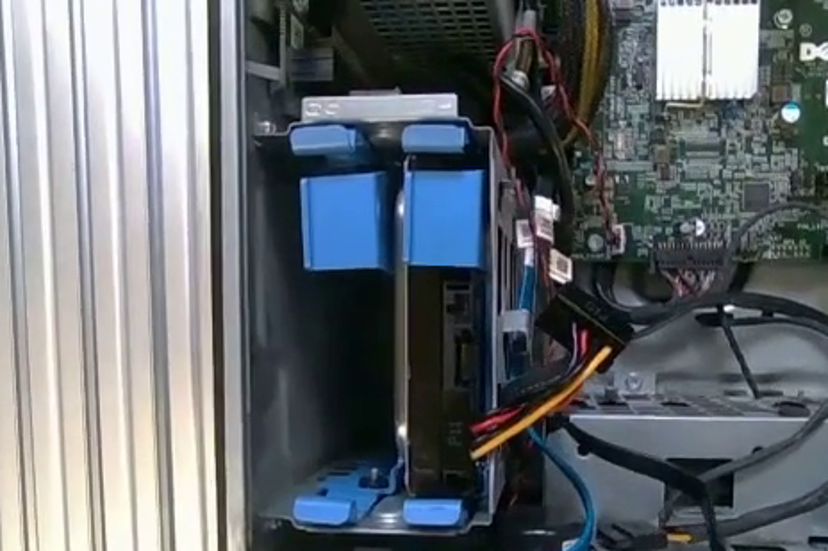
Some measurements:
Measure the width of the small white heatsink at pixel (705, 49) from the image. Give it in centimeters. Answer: 4.5 centimeters
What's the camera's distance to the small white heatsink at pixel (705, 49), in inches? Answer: 12.3 inches
